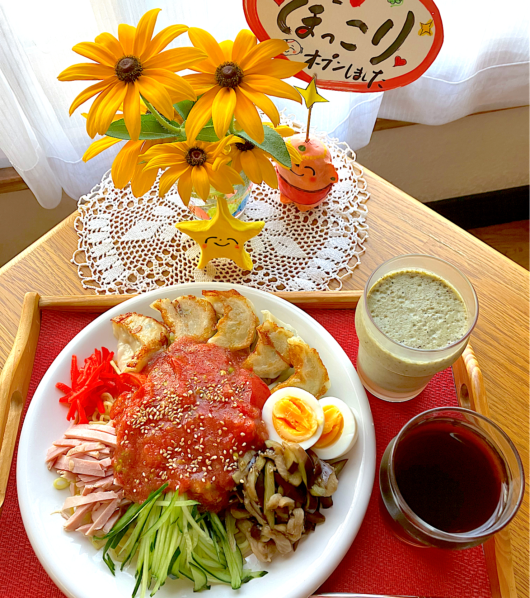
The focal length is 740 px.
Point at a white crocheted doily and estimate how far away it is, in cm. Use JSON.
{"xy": [172, 255], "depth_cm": 64.7}
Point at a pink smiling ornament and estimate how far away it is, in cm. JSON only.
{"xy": [311, 165], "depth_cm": 61.4}
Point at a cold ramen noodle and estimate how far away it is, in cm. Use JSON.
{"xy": [199, 443], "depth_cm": 51.8}
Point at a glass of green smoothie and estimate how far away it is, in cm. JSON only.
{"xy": [411, 324], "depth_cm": 51.8}
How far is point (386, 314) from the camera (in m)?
0.523
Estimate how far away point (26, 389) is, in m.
0.569
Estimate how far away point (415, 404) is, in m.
0.567
